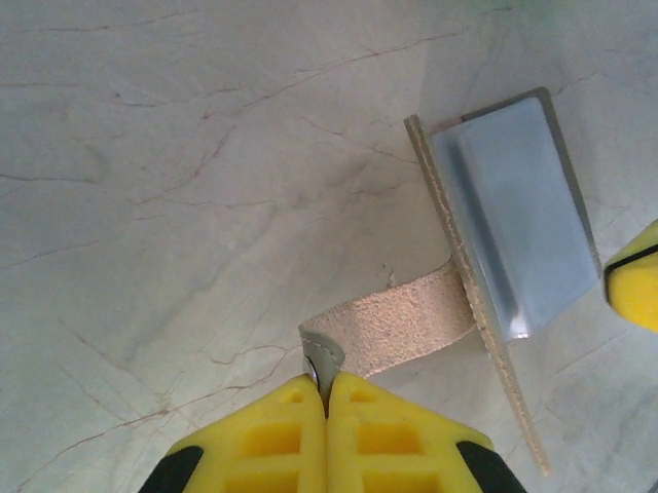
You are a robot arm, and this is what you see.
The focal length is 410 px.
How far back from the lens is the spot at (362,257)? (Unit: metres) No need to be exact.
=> 0.15 m.
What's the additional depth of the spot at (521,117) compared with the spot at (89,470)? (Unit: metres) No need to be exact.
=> 0.07 m.
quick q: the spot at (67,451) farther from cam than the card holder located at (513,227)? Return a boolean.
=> False
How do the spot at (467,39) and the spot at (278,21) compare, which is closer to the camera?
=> The spot at (278,21).
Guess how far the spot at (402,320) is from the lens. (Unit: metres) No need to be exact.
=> 0.14 m.
